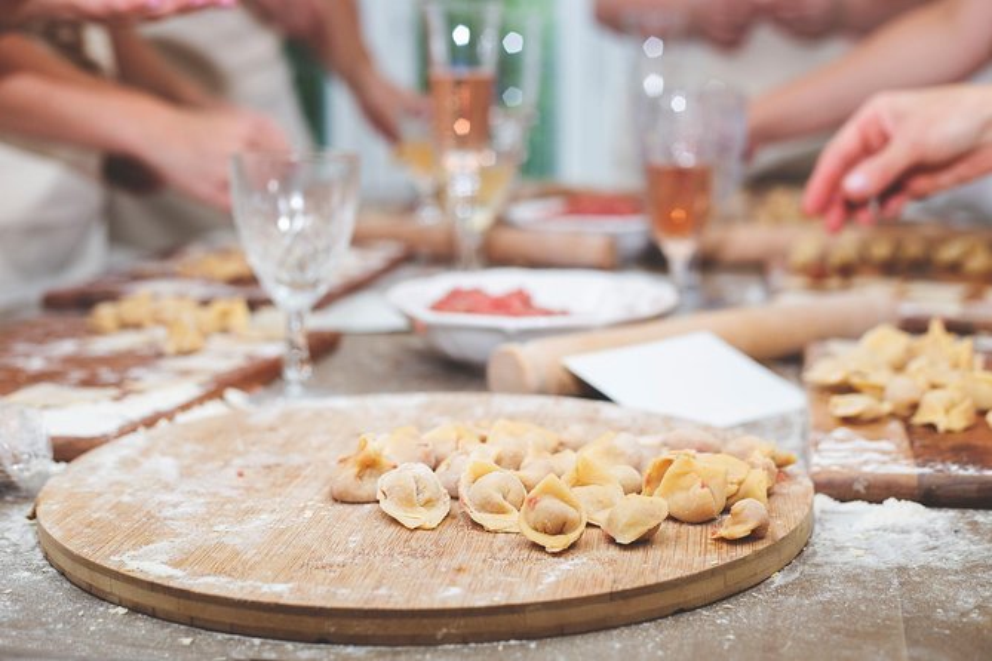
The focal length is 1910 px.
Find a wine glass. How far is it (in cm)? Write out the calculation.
Location: (294, 234)
Edge pixels: (294, 154), (297, 394)
Size in the image = √((297 − 294)² + (394 − 154)²) = 240 px
Actual size ≈ 16.5 cm
Depth = focal length × actual size / size in the image = 1910 × 16.5 / 240 = 131.3 cm
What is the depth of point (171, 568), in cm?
96.3
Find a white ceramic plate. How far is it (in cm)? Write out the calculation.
Location: (544, 292)
Edge pixels: (393, 304), (675, 292)
Size in the image = √((675 − 393)² + (304 − 292)²) = 282 px
Actual size ≈ 21.3 cm
Depth = focal length × actual size / size in the image = 1910 × 21.3 / 282 = 144.3 cm
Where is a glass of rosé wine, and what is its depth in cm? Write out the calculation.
Location: (678, 174)
Edge pixels: (676, 88), (681, 292)
Size in the image = √((681 − 676)² + (292 − 88)²) = 204 px
Actual size ≈ 16.7 cm
Depth = focal length × actual size / size in the image = 1910 × 16.7 / 204 = 156.4 cm
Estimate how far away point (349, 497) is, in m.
1.034
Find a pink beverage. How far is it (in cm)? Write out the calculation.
Location: (461, 108)
Edge pixels: (461, 71), (464, 150)
Size in the image = √((464 − 461)² + (150 − 71)²) = 79 px
Actual size ≈ 6.6 cm
Depth = focal length × actual size / size in the image = 1910 × 6.6 / 79 = 159.6 cm
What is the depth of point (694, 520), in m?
1.002
